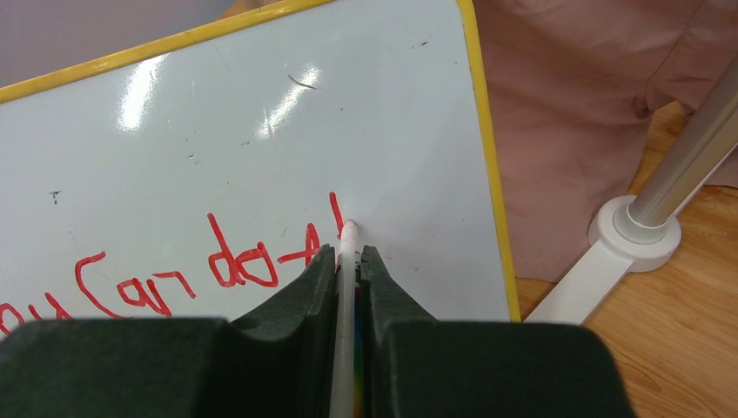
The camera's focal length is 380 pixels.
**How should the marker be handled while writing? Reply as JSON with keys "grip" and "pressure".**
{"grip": "firm, around the barrel", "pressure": "light, tip just touching the surface"}

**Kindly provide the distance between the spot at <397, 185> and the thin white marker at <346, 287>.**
About 8 cm

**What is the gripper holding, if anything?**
A white marker

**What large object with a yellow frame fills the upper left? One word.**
Whiteboard

